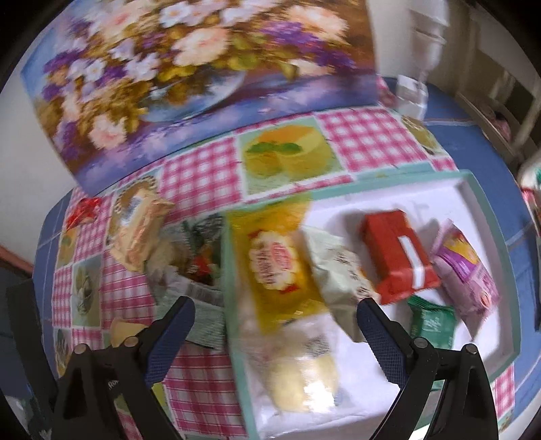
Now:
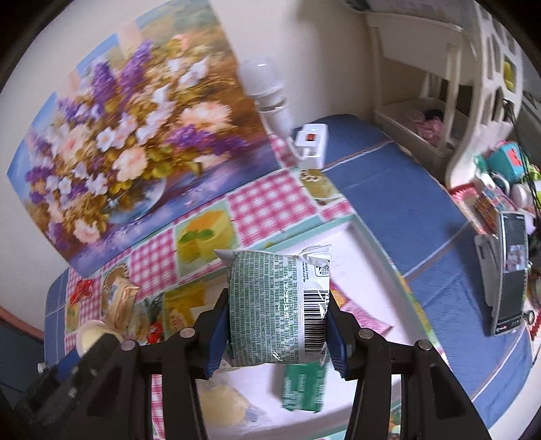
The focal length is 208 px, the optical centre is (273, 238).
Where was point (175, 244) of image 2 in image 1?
[239, 154]
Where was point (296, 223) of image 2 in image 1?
[408, 162]
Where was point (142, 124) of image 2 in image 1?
[233, 5]
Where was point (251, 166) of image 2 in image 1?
[352, 91]
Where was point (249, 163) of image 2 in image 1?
[352, 87]
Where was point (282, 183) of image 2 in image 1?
[384, 120]
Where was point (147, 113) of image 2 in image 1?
out of view
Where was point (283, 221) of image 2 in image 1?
[394, 157]
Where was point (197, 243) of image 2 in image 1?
[276, 157]
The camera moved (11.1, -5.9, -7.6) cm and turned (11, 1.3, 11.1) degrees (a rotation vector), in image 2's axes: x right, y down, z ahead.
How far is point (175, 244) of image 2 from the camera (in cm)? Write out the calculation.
Same point in image 1: (239, 154)
Lens distortion: too large to triangulate
Estimated depth ≈ 34.6 cm
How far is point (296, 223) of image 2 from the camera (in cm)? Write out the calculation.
Same point in image 1: (408, 162)
Lens distortion: too large to triangulate
Estimated depth ≈ 30.2 cm
